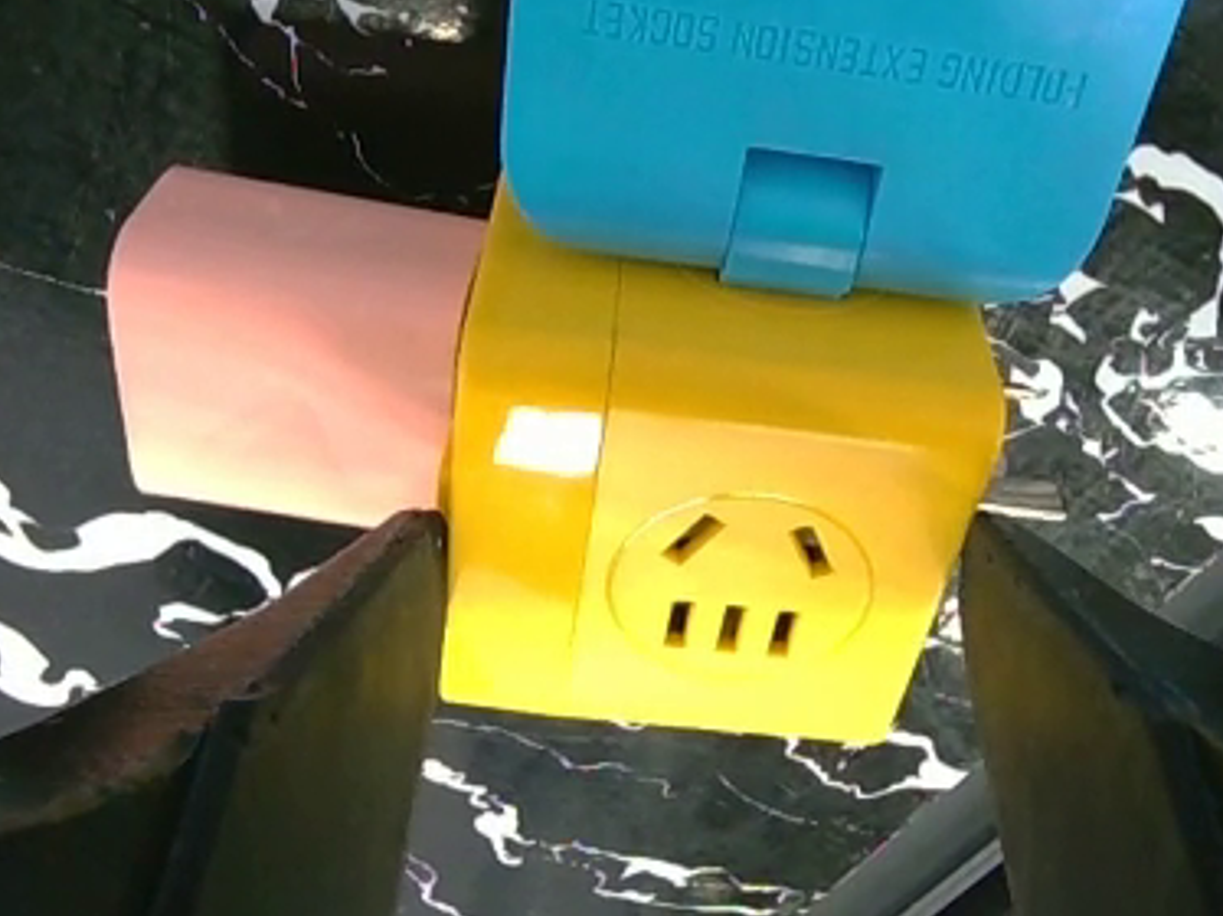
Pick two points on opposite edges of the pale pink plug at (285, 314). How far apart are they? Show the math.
Real size ≈ 4.2 cm
Edges: (252, 508), (306, 192)
Apparent size = √((306 - 252)² + (508 - 192)²) = 321 px
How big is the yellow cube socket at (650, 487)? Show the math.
Real size ≈ 5.7 cm
Edges: (452, 439), (951, 561)
Apparent size = √((951 - 452)² + (561 - 439)²) = 514 px
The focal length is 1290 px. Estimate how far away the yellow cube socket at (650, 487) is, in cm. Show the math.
Depth = focal length · real size / apparent size = 1290 · 5.7 / 514 = 14.3 cm
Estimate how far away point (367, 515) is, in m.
0.167
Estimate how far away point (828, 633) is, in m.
0.152
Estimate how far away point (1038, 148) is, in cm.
13.1
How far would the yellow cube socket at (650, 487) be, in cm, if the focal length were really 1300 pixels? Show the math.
Depth = focal length · real size / apparent size = 1300 · 5.7 / 514 = 14.4 cm
